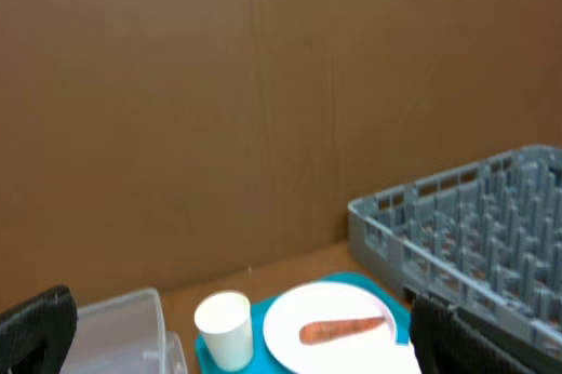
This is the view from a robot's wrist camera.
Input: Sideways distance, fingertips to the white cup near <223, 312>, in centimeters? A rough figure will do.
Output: left 3 cm
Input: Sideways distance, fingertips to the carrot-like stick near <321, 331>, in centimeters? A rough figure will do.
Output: right 11 cm
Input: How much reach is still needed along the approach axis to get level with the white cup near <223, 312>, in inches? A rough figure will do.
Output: roughly 11 in
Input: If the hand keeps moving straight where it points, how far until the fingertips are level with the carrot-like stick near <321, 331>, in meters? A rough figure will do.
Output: roughly 0.28 m
